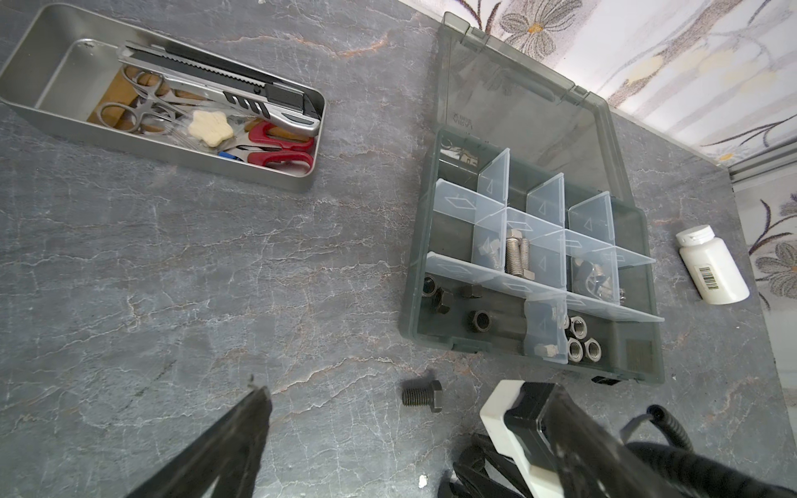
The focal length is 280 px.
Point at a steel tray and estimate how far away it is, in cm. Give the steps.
Position in the image: (152, 152)
Endpoints: (146, 157), (183, 43)
Size in the image = √((183 - 146)² + (157 - 43)²) = 120 px
True size ≈ 9.2 cm
Distance from the camera = focal length × true size / size in the image = 280 × 9.2 / 120 = 21.5 cm
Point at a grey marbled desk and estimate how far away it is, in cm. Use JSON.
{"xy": [216, 280], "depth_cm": 21.6}
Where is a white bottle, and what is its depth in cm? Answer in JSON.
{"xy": [711, 267], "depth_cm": 40.3}
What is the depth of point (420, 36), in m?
0.353
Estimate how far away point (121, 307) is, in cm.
19.3
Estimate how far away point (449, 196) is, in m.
0.268
